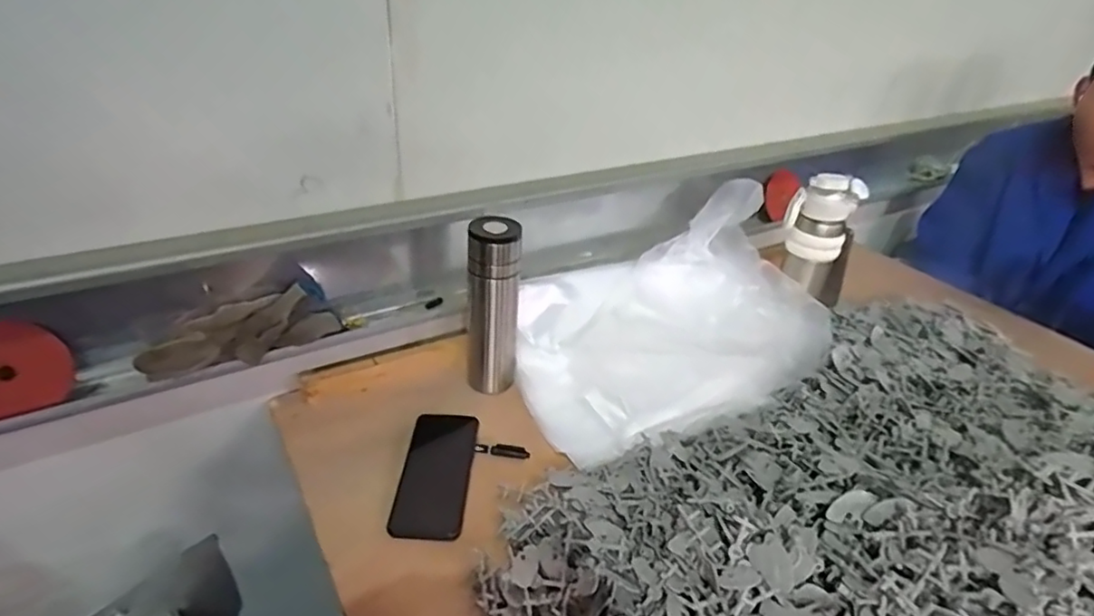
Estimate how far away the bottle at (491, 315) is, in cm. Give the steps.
Endpoints: (494, 216), (494, 394)
True size ≈ 23.1 cm
Apparent size = 394 - 216 = 178 px
Focal length ≈ 590 px
Distance = focal length × true size / apparent size = 590 × 23.1 / 178 = 76.6 cm
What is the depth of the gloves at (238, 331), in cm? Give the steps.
Endpoints: (137, 370), (326, 308)
True size ≈ 22.9 cm
Apparent size = √((326 - 137)² + (370 - 308)²) = 199 px
Distance = focal length × true size / apparent size = 590 × 22.9 / 199 = 67.9 cm
